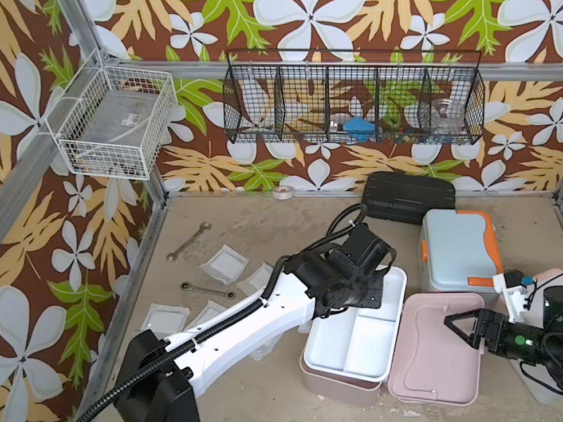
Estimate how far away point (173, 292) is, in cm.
102.8
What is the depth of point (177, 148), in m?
1.138
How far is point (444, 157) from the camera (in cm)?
117.9
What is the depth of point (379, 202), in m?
1.127
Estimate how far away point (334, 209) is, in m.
1.210
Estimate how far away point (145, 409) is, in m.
0.462
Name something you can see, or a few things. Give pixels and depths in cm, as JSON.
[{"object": "white wire basket", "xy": [111, 127], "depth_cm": 86.6}, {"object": "black hard case", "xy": [406, 196], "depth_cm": 112.1}, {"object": "silver open-end wrench", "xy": [203, 226], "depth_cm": 115.6}, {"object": "blue item in black basket", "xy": [361, 130], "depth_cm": 96.4}, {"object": "silver ratchet wrench", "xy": [186, 286], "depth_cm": 103.1}]
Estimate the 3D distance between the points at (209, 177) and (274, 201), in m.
0.205
